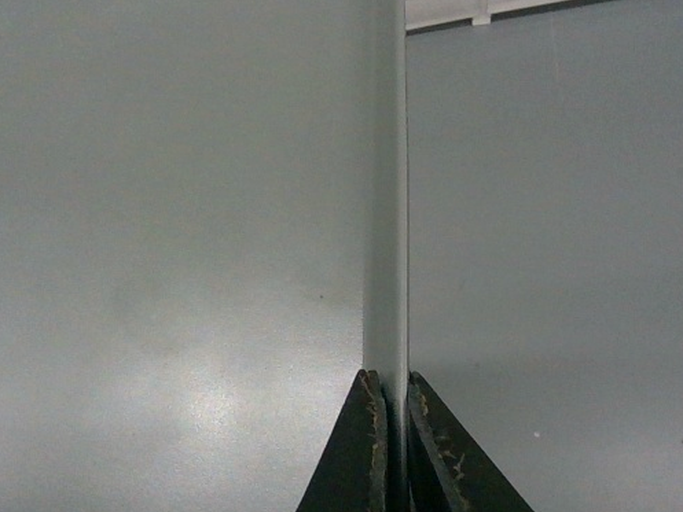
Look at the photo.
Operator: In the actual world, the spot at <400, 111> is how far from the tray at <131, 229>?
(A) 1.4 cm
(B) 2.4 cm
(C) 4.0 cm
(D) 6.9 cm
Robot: (D)
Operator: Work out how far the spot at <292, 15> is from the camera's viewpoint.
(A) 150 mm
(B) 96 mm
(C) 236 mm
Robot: (A)
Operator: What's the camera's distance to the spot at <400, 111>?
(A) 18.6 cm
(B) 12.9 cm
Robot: (B)
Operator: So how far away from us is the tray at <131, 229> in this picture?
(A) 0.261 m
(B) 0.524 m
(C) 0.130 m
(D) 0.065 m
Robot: (C)
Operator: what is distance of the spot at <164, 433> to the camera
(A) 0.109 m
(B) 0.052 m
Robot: (A)
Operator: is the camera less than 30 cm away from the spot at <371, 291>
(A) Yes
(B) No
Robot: (A)
